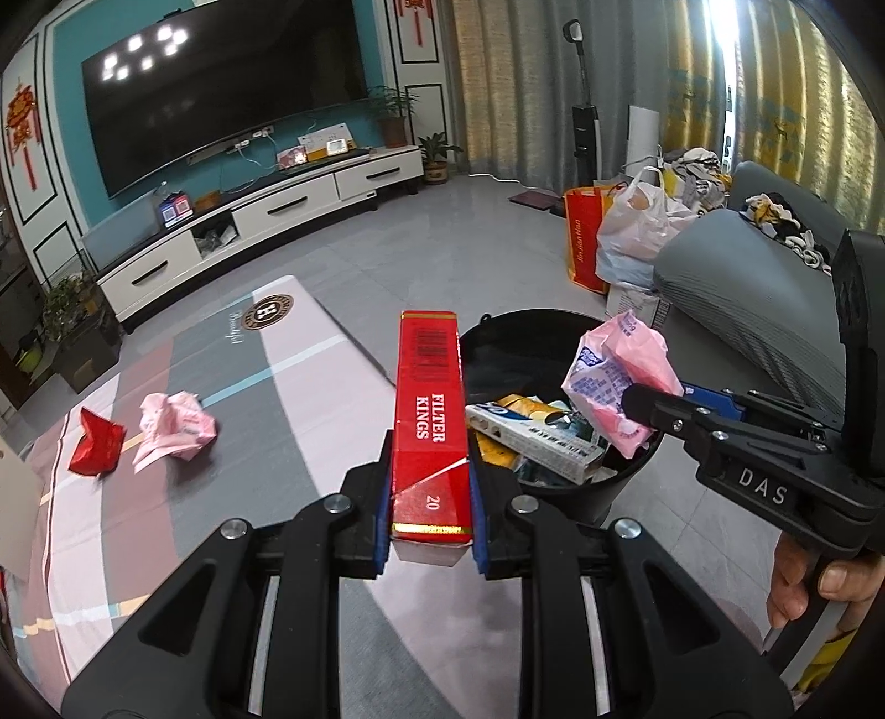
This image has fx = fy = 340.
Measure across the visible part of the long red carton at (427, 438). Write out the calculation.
Actual span ~ 2.2 cm
Edges: (394, 438), (466, 438)
Span in the image = 466 - 394 = 72 px
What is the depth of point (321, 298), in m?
1.25
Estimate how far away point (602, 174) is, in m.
1.54
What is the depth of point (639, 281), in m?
0.83
